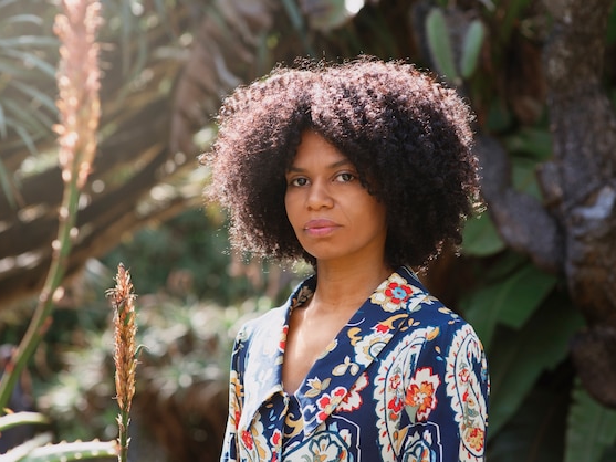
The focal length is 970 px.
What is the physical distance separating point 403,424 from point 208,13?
330cm

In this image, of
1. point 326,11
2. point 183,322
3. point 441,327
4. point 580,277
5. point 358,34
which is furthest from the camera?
point 183,322

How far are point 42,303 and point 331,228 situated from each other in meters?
0.61

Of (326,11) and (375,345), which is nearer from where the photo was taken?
(375,345)

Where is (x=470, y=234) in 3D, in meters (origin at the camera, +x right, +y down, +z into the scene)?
(0.65, 0.02, 3.84)

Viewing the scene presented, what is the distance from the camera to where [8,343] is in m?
11.3

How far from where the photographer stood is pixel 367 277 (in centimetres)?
185

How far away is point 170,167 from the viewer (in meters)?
5.11

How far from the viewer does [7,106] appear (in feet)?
14.4

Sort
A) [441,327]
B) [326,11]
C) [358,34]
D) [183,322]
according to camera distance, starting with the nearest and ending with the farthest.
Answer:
[441,327], [326,11], [358,34], [183,322]

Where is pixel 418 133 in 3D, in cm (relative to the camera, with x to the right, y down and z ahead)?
(21, -19, 184)

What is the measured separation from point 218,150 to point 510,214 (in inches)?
54.3

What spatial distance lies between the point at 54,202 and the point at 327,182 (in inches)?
137

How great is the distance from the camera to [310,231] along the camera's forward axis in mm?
1779

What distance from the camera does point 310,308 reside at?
1.93m

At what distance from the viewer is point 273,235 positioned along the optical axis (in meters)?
2.08

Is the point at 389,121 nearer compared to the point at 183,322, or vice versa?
the point at 389,121

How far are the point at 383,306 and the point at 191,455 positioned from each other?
5.49 meters

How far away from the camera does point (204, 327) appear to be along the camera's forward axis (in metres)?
7.28

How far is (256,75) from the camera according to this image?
469 centimetres

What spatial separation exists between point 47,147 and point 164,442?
283cm

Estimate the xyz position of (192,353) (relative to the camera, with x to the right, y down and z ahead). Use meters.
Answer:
(-0.83, 0.89, 7.04)

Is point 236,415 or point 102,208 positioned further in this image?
point 102,208
